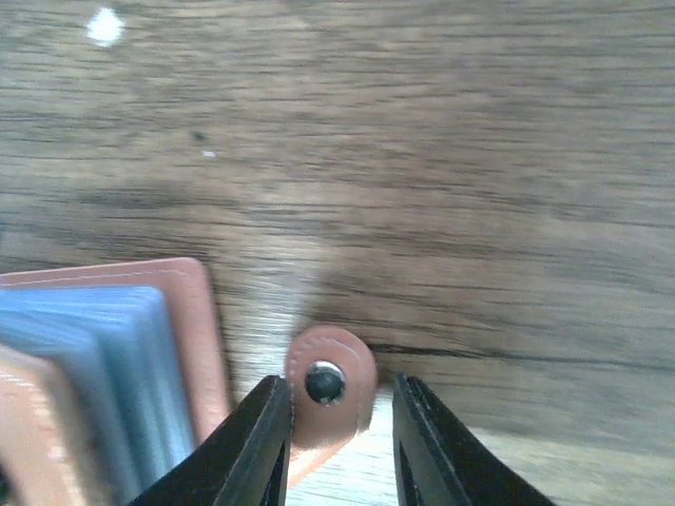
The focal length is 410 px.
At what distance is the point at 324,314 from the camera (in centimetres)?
9.6

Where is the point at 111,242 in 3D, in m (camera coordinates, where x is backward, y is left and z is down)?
(-0.103, 0.056, -0.003)

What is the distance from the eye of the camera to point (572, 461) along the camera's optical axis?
0.304ft

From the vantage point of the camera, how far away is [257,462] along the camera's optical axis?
7.0cm

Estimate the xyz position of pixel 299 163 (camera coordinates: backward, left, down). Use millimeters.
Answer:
(-90, 8, -19)

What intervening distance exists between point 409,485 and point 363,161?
0.068 meters

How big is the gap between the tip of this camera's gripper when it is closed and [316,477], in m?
0.028

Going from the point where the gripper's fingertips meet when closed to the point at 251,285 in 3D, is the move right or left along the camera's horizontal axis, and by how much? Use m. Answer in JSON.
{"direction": "left", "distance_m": 0.022}

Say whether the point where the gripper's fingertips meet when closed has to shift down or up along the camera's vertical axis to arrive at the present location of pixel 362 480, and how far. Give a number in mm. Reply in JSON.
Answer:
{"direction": "down", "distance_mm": 24}

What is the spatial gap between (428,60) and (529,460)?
9.1 cm

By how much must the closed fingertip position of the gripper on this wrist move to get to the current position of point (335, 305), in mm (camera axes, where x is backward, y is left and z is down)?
(0, 1, -22)

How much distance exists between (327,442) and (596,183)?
79 mm

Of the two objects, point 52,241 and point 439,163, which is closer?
point 439,163

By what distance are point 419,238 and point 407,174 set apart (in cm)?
1.4

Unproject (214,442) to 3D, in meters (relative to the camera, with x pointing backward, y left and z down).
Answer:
(-0.064, 0.019, 0.029)

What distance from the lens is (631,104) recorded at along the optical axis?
0.075m

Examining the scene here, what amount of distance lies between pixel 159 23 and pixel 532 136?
82mm

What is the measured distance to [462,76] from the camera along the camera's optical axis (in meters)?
0.080

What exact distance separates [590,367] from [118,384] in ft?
0.333

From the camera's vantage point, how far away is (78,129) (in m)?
0.098

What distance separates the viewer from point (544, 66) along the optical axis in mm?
77

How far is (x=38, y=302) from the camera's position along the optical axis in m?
0.100

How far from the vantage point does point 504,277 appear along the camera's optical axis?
87mm

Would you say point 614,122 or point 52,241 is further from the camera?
point 52,241
